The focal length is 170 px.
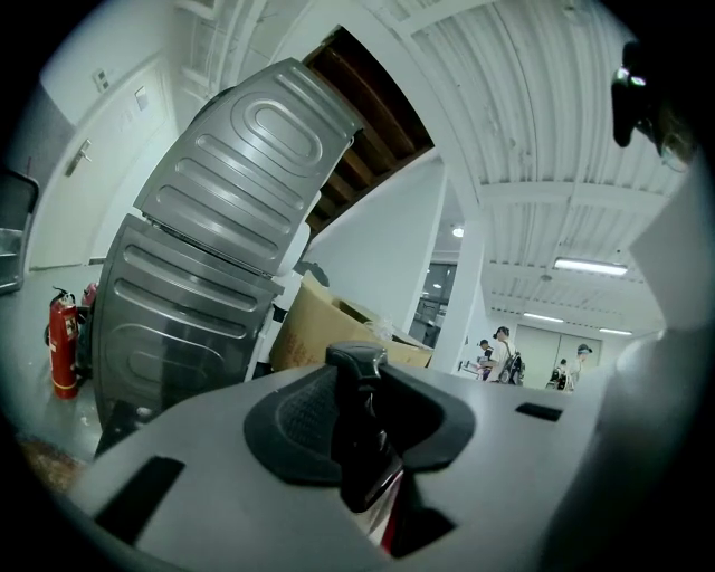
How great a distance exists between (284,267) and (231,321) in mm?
247

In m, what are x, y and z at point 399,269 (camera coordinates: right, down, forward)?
(0.327, -0.068, 1.192)

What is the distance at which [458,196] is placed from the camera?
5.010 feet

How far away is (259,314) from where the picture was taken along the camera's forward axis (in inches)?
19.35

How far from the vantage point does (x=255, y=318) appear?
48.3 centimetres

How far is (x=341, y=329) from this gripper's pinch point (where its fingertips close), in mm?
433

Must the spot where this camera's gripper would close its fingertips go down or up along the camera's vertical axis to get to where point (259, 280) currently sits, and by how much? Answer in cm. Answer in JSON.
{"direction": "up", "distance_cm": 4.8}

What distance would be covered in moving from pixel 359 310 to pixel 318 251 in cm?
139.5

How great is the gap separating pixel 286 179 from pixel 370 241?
1.112 m

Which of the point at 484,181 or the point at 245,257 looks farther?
the point at 484,181

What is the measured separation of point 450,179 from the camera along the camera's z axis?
139.0 cm

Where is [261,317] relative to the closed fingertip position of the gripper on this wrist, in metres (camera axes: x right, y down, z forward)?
(-0.307, 0.072, 0.388)

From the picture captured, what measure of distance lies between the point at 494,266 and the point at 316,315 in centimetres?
360.9

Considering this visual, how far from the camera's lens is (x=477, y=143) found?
1.088 metres

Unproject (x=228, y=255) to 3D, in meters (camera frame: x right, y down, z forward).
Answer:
(-0.354, -0.067, 0.407)

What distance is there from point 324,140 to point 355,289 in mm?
1083

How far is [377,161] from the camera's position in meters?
1.420

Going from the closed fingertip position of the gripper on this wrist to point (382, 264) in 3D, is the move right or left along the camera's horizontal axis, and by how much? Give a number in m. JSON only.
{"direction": "right", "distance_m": 0.218}

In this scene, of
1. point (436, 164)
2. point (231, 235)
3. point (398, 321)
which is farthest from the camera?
point (436, 164)

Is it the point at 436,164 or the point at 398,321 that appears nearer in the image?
the point at 398,321

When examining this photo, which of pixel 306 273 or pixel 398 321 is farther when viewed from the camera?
pixel 398 321

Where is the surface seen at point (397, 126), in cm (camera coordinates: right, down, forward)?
(36.5, -129.9, 111.6)

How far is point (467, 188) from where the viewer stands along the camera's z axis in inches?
54.53

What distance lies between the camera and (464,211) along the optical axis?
168.0 cm

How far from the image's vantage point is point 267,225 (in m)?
0.472

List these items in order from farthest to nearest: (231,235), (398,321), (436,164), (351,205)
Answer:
1. (351,205)
2. (436,164)
3. (398,321)
4. (231,235)

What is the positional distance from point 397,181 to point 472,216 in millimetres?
980
